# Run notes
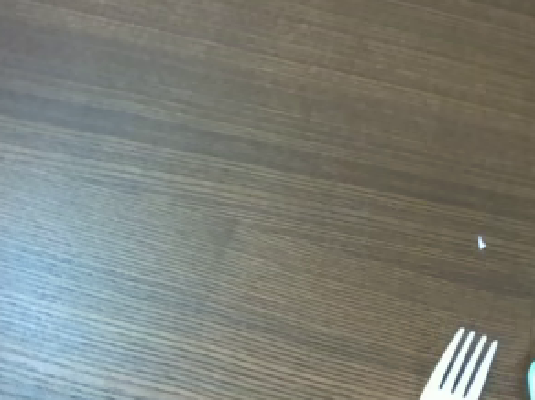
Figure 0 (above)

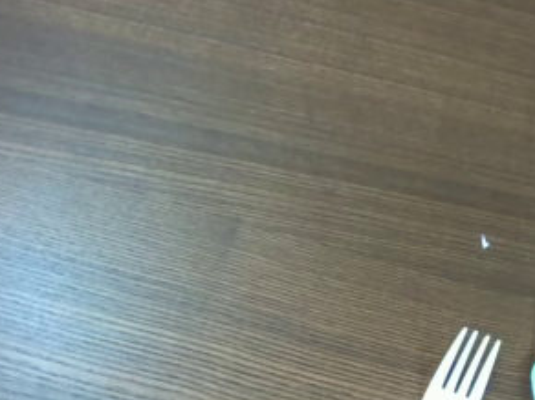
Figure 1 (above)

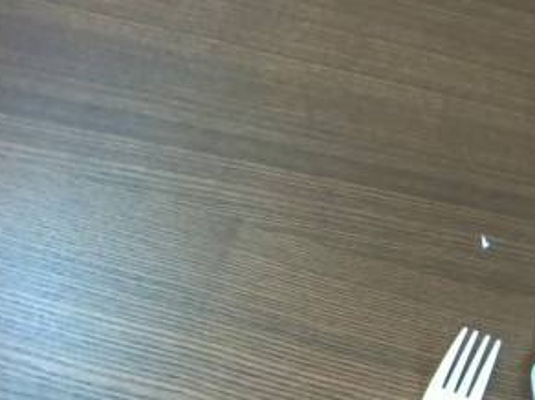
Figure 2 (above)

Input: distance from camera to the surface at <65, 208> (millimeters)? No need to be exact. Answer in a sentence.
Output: Relative to the camera, the surface at <65, 208> sits at a depth of 317 millimetres.
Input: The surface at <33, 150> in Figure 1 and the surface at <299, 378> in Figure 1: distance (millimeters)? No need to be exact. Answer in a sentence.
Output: The segment joining the surface at <33, 150> in Figure 1 and the surface at <299, 378> in Figure 1 has a length of 179 millimetres.
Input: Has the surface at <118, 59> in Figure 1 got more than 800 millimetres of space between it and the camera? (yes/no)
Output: No
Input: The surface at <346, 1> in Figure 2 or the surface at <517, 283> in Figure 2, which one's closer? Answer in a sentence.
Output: Of the surface at <517, 283> in Figure 2 and the surface at <346, 1> in Figure 2, nearest the camera position is the surface at <517, 283> in Figure 2.
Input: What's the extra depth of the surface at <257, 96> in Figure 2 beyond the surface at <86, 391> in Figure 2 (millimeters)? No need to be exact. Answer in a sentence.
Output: The depth gap between the surface at <86, 391> in Figure 2 and the farther surface at <257, 96> in Figure 2 is 58 millimetres.
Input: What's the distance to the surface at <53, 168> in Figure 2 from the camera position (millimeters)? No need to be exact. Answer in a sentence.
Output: The distance from the camera to the surface at <53, 168> in Figure 2 is 326 millimetres.
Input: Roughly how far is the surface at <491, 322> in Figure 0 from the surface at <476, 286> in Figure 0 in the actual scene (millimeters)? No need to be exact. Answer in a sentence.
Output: The surface at <491, 322> in Figure 0 and the surface at <476, 286> in Figure 0 are 20 millimetres apart.
